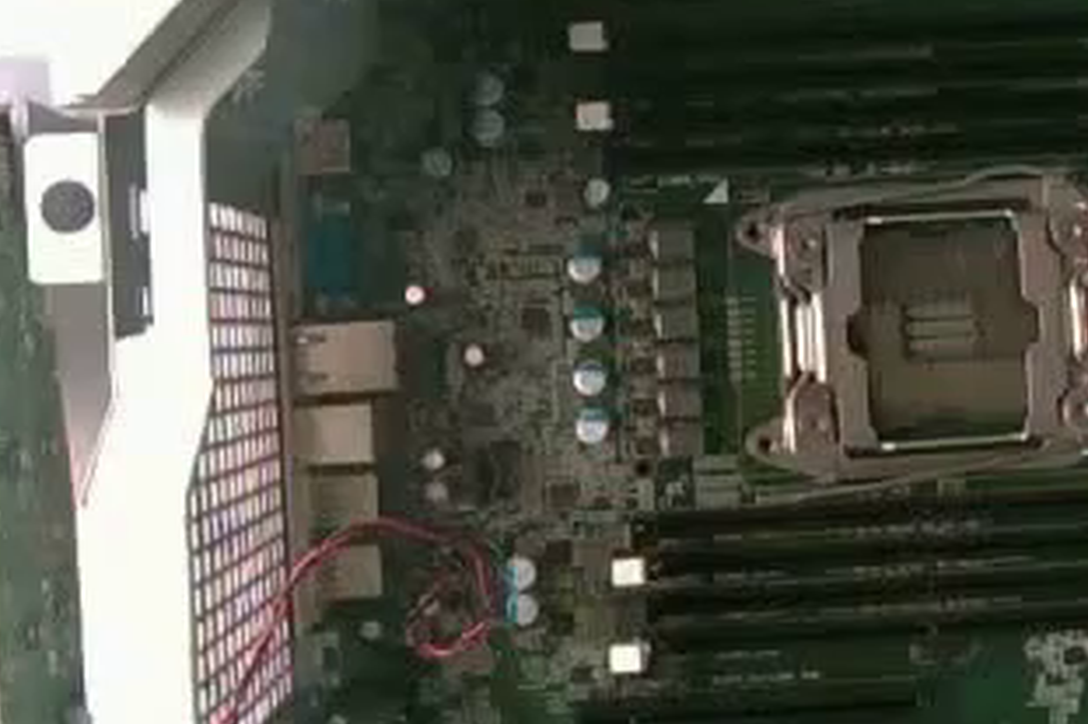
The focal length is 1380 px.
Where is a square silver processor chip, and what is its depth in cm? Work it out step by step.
Position in the image: (939, 302)
Opposite edges: (928, 187), (942, 466)
Size in pixels = sqrt((942 - 928)^2 + (466 - 187)^2) = 279 px
Actual size: about 7.3 cm
Depth = focal length * actual size / size in pixels = 1380 * 7.3 / 279 = 36.1 cm
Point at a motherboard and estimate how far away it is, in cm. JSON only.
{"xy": [844, 348], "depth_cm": 35.5}
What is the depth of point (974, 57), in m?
0.362
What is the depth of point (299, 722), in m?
0.318
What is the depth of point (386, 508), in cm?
35.3
